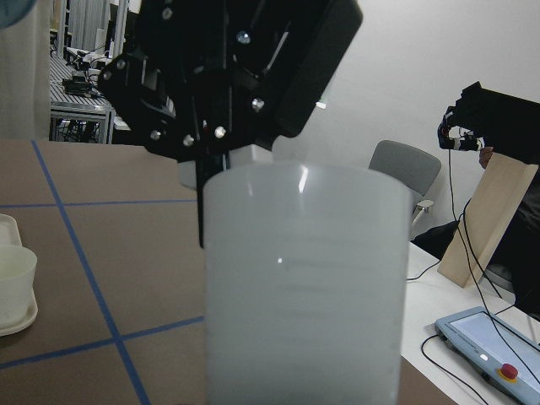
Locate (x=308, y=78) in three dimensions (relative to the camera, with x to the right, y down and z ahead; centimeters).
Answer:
(1.4, -4.7, 14.7)

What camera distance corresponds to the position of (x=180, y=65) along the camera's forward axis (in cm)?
16.8

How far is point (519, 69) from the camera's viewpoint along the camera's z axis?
2.180 m

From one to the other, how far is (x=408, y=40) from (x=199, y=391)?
9.104 feet

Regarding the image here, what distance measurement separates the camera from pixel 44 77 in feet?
5.089

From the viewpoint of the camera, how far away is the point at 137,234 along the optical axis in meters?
0.778

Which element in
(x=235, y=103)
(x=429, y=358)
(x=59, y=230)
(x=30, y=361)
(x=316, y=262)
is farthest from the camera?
(x=429, y=358)

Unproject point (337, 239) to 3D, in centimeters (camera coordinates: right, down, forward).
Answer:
(1.9, 1.1, 11.2)

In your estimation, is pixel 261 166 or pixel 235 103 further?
pixel 235 103

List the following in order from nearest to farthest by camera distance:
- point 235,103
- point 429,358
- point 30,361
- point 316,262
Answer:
point 316,262
point 235,103
point 30,361
point 429,358

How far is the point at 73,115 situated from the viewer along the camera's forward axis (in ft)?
5.451

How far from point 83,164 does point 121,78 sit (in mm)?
936

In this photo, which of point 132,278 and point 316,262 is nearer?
point 316,262

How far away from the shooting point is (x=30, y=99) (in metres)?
1.518

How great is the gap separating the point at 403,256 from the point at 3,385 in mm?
482

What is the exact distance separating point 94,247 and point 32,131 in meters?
1.151

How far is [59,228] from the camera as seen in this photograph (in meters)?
0.726

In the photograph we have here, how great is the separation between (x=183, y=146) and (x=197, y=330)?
464 millimetres

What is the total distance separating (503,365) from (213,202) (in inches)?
35.08

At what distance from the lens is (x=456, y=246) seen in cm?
117.5

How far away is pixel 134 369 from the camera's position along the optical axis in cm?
48.5

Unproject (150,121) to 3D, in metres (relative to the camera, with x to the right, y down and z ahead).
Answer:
(-0.057, -0.037, 0.184)
